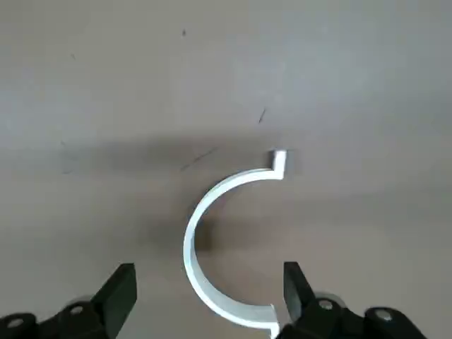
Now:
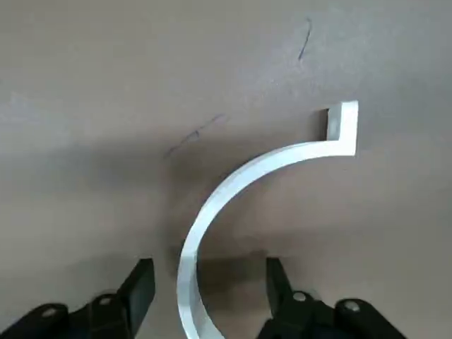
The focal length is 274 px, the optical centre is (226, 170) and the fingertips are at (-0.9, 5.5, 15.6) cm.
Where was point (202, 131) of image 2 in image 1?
[202, 157]
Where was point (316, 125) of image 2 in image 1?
[266, 159]
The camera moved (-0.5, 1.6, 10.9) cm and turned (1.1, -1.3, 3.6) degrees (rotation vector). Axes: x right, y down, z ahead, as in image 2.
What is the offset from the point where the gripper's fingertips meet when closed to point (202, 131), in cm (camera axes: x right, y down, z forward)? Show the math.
Match in image 1: (202, 157)
Lens distortion: small
Corrected for the turn = (202, 157) rotated by (-1.1, 1.3, -3.6) degrees = (208, 164)
Parallax in y = 164 - 131 = 33 px
Pixels from centre = 164 - 170 = -6 px
Depth = (focal length * move down - pixels from centre * move ahead) / parallax = (274 * 1.6 - (-6) * 10.9) / 33 = (438.4 - (-65.4)) / 33 = 503.8 / 33 = 15.3 cm
Right of the camera = (x - centre x) * depth / focal length = (202 - 226) * 15.3 / 274 = -1.3 cm
Down from the camera = (y - centre y) * depth / focal length = (131 - 170) * 15.3 / 274 = -2.2 cm
From the fingertips = (right, down, depth) - fingertips = (-1.3, -2.2, 15.3) - (-0.9, 5.5, 15.6) = (-0.4, -7.7, -0.3) cm
Between the fingers? no
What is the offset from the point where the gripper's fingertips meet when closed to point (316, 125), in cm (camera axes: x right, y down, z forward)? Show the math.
Match in image 1: (266, 159)
Lens distortion: small
Corrected for the turn = (266, 159) rotated by (-1.1, 1.3, -3.6) degrees = (272, 162)
Parallax in x = 272 - 316 = -44 px
Pixels from centre = 272 - 226 = 46 px
Depth = (focal length * move right - pixels from centre * move ahead) / parallax = (274 * (-0.5) - 46 * 10.9) / (-44) = (-137 - 501.4) / (-44) = -638.4 / (-44) = 14.5 cm
Right of the camera = (x - centre x) * depth / focal length = (316 - 226) * 14.5 / 274 = 4.8 cm
Down from the camera = (y - centre y) * depth / focal length = (125 - 170) * 14.5 / 274 = -2.4 cm
From the fingertips = (right, down, depth) - fingertips = (4.8, -2.4, 14.5) - (-0.9, 5.5, 15.6) = (5.7, -7.9, -1.1) cm
Between the fingers? no
